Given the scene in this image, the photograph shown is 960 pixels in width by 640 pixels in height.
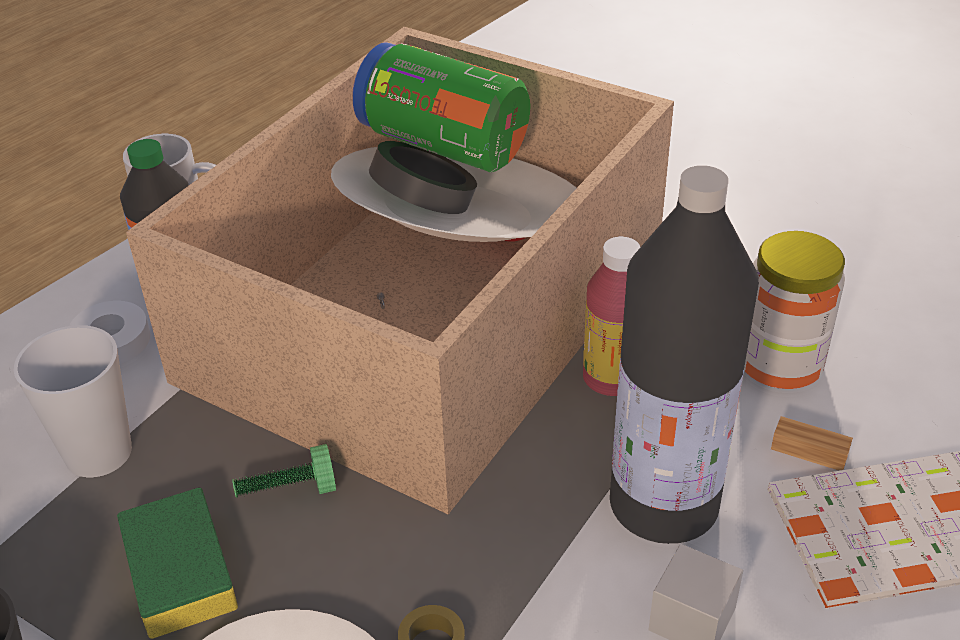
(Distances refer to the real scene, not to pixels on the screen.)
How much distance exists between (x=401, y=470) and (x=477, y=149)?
30.0 cm

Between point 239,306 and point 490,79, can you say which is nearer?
point 239,306

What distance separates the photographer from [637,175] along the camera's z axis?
1.06 metres

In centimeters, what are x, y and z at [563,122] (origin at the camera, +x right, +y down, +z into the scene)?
(8.1, -19.3, 115.0)

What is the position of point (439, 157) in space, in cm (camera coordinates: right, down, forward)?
(-3.9, -15.5, 112.5)

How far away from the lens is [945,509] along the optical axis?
0.92 metres

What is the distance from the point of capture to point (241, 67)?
3.11 m

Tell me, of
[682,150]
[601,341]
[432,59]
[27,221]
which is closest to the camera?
[601,341]

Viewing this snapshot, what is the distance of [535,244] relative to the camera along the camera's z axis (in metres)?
0.93

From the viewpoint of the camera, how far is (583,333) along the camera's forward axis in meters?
1.08

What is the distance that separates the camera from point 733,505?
944mm

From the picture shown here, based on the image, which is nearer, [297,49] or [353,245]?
[353,245]

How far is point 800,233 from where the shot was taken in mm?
1005

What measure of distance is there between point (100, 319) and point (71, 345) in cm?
14.8

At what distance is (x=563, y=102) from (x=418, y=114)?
154 millimetres

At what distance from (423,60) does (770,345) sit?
0.40m

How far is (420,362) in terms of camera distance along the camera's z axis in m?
0.84
